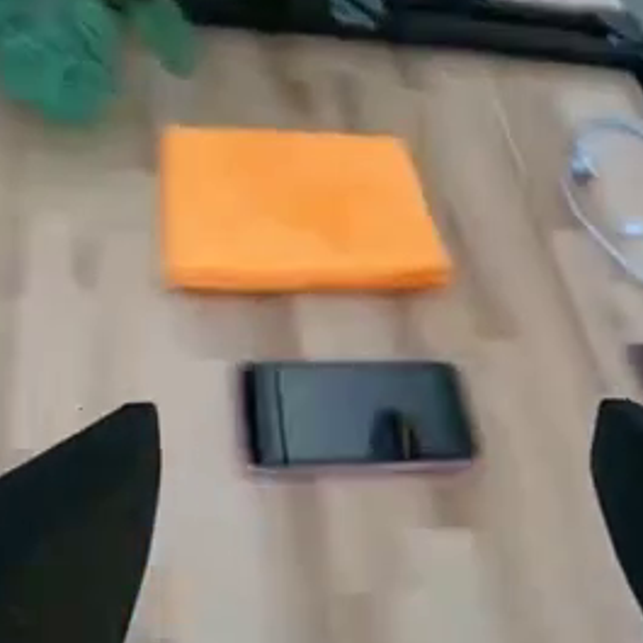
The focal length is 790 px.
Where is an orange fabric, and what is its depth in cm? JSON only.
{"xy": [297, 209], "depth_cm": 56.9}
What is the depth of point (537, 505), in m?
0.496
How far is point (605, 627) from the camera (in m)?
0.461
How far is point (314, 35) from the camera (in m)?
0.722
